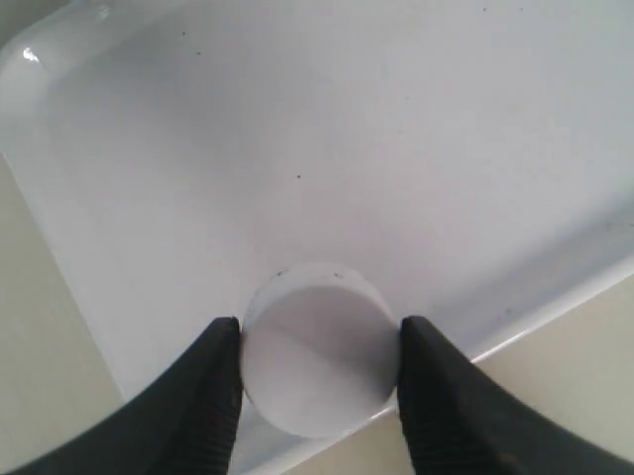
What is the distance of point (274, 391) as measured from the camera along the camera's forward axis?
3.28 inches

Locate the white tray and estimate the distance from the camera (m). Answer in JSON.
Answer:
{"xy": [326, 138], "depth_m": 0.196}

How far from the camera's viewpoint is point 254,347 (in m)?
0.108

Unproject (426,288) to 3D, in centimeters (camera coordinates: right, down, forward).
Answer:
(4.2, 2.7, 18.4)

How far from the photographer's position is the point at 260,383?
0.352 ft

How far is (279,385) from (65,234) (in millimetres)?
149

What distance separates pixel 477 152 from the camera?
0.191 m

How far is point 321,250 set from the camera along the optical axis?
7.42 inches

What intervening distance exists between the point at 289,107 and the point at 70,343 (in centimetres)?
12.8

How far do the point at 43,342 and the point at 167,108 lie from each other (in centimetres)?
10.6

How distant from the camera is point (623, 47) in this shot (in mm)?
194

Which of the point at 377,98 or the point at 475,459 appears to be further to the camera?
the point at 377,98

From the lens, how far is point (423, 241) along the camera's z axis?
18.7 cm

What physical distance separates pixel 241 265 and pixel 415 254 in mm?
67

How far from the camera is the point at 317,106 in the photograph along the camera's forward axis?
0.649 ft

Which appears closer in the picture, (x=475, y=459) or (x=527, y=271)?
(x=475, y=459)

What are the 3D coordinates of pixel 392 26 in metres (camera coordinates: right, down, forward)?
(0.032, -0.079, 0.201)

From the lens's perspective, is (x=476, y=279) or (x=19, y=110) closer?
(x=476, y=279)

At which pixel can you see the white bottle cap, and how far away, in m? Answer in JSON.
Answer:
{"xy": [318, 361], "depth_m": 0.099}
